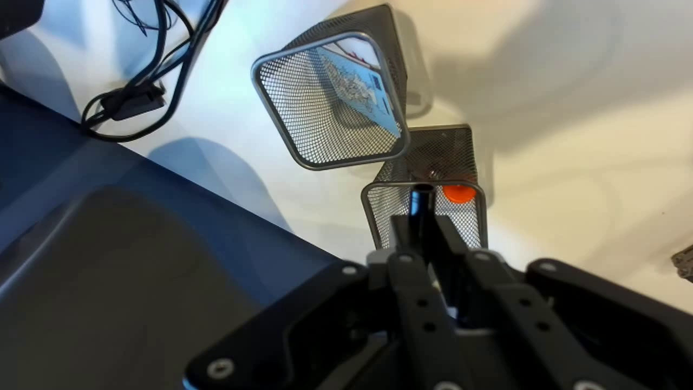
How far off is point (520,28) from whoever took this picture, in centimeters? 32
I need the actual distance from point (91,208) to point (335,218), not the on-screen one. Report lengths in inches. 11
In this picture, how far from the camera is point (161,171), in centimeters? 55
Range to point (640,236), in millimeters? 412
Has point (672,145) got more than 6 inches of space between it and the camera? Yes
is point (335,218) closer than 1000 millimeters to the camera Yes
